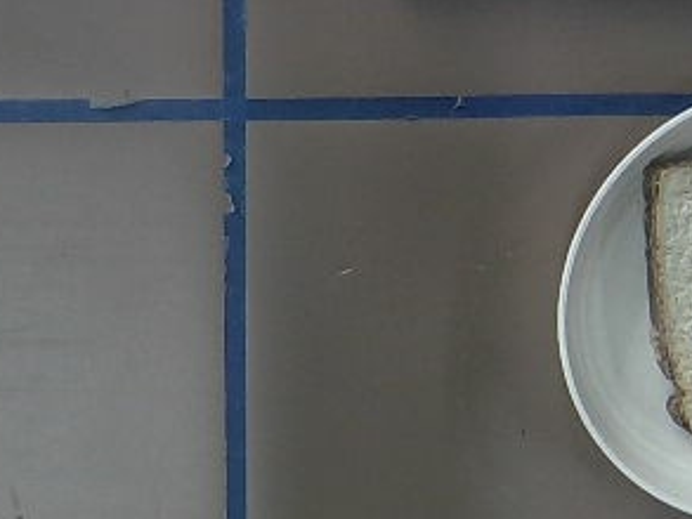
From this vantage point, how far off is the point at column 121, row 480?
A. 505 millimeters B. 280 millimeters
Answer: A. 505 millimeters
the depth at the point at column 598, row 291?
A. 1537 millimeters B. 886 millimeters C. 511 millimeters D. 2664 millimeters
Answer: C. 511 millimeters
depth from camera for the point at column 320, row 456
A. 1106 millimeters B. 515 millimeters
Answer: B. 515 millimeters
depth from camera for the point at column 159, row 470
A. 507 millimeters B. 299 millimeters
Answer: A. 507 millimeters
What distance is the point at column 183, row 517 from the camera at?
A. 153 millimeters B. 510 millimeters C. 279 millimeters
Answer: B. 510 millimeters
